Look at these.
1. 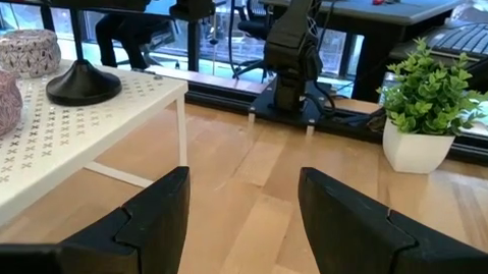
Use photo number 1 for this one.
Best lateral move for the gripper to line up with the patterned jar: left.
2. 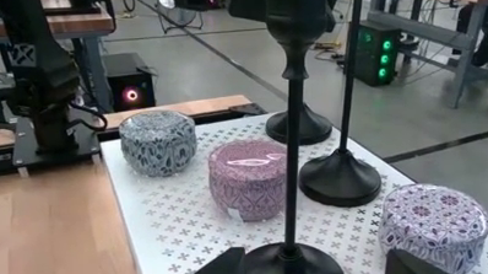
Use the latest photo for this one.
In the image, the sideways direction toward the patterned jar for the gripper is right.
